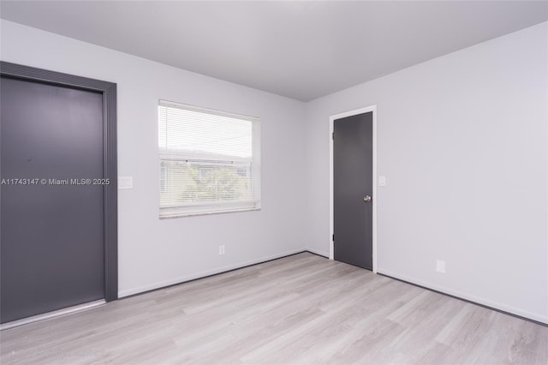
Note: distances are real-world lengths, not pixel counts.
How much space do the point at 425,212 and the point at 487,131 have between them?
1.00 metres

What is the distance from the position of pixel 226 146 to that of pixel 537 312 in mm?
3606

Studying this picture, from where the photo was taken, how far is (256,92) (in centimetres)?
373

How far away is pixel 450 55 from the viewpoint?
106 inches

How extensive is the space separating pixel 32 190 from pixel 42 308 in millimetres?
1084

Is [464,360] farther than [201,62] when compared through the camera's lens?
No

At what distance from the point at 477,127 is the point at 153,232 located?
3569 mm

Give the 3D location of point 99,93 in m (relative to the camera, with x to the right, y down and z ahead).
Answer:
(-1.78, -0.91, 2.59)

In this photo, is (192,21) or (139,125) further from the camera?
(139,125)

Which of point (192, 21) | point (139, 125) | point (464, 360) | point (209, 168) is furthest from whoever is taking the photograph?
point (209, 168)

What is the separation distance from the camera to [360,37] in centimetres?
238

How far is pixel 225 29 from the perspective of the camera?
7.38 feet

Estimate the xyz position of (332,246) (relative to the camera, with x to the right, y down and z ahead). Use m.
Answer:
(0.91, 0.99, 3.94)

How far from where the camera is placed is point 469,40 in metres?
2.44

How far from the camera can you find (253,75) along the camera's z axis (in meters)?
3.24

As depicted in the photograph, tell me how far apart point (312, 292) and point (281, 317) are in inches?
24.2

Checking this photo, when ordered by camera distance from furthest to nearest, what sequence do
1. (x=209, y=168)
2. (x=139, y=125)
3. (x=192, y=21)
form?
1. (x=209, y=168)
2. (x=139, y=125)
3. (x=192, y=21)

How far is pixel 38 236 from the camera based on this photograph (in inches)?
90.7

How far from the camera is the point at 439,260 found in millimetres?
2789

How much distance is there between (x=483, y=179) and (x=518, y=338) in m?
1.35

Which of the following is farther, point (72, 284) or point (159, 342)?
point (72, 284)

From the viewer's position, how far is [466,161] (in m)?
2.59

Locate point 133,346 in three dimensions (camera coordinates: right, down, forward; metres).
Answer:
(-1.05, 1.22, 1.88)
